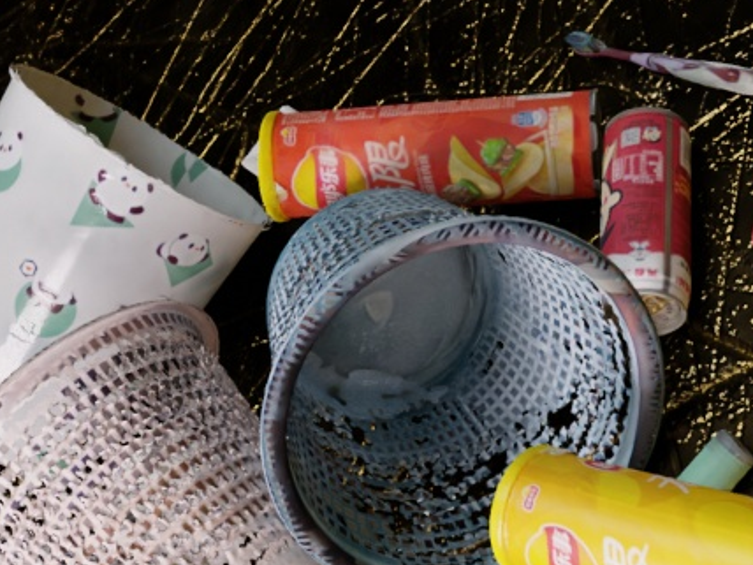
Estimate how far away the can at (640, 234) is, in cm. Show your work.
Edges: (657, 108), (657, 332)
Real size across the view ≈ 13.4 cm
Apparent size = 332 - 108 = 224 px
Focal length ≈ 1610 px
Distance from the camera = focal length · real size / apparent size = 1610 · 13.4 / 224 = 96.3 cm
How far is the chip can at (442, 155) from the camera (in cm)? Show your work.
Edges: (245, 164), (596, 140)
Real size across the view ≈ 22.5 cm
Apparent size = √((596 - 245)² + (164 - 140)²) = 352 px
Distance from the camera = focal length · real size / apparent size = 1610 · 22.5 / 352 = 102.9 cm
